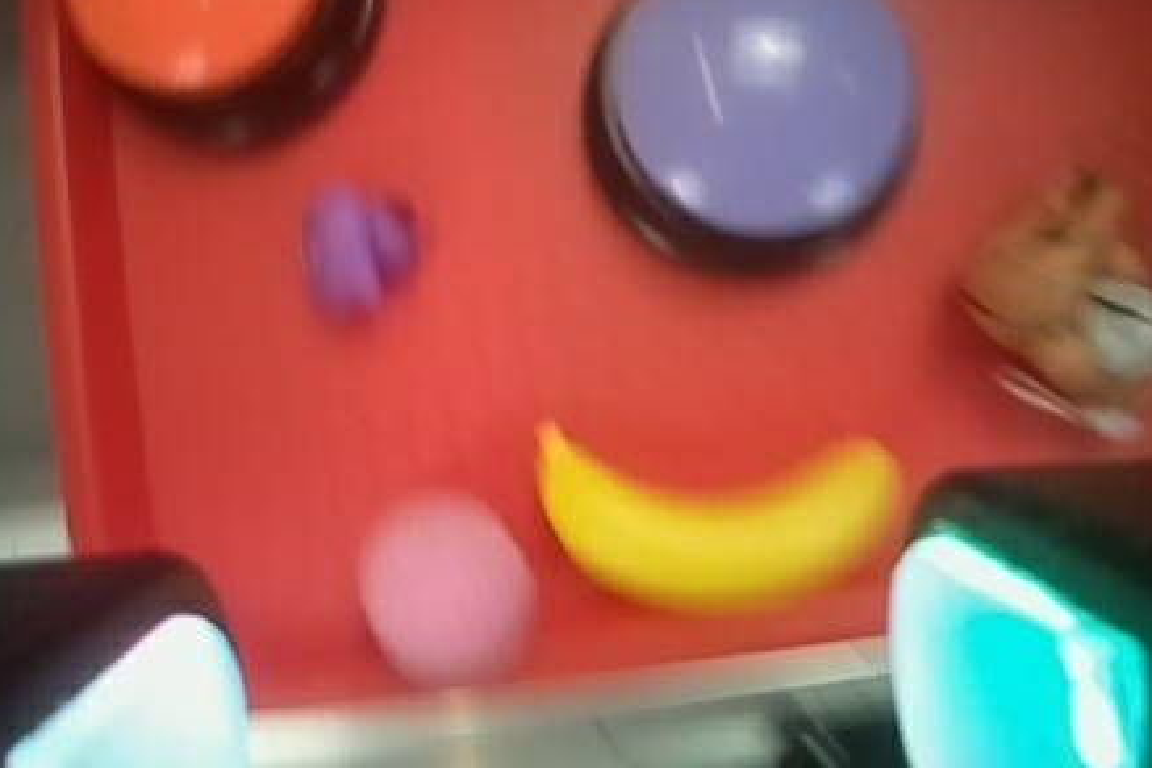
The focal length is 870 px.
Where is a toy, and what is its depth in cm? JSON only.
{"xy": [1058, 290], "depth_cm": 20.4}
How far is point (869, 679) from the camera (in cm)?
22.0
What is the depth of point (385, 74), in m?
0.244
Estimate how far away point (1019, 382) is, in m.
0.224
